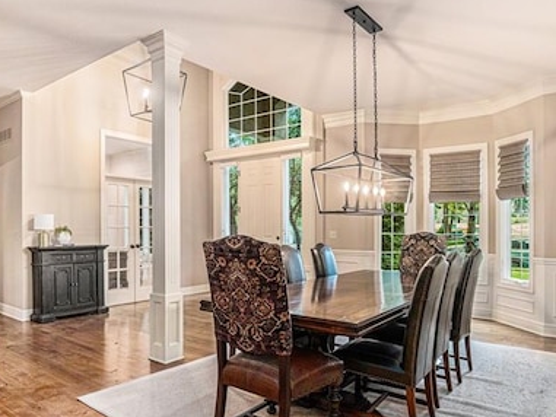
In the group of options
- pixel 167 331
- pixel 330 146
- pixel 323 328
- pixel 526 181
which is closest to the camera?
pixel 323 328

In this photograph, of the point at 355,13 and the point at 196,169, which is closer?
the point at 355,13

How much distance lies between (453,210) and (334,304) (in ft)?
13.4

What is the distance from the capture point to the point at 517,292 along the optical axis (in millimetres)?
5542

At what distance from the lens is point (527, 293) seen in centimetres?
538

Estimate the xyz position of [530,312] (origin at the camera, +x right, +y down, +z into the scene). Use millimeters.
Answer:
(2896, 1225, 5319)

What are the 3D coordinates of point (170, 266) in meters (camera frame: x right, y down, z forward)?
(-0.97, 0.52, 3.84)

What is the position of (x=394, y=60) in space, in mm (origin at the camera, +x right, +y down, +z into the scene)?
(1145, -1466, 4667)

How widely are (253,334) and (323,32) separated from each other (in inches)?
109

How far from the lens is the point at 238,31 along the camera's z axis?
12.5 feet

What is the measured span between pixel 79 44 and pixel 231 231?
4.34 meters

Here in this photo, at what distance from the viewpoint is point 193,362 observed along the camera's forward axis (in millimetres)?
3813

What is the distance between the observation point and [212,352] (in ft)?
13.7

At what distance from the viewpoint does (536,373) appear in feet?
12.2

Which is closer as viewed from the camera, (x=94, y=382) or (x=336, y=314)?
(x=336, y=314)

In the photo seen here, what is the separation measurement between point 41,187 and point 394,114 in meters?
4.96

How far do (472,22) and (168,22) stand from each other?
2438 millimetres

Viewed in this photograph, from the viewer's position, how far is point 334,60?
15.1 feet

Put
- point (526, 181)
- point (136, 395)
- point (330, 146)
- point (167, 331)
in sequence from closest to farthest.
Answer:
point (136, 395)
point (167, 331)
point (526, 181)
point (330, 146)

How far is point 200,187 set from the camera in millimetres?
7860

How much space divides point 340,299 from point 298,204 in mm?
4171

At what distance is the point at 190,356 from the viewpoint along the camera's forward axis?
4.00m

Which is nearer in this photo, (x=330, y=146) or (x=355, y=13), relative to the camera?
(x=355, y=13)
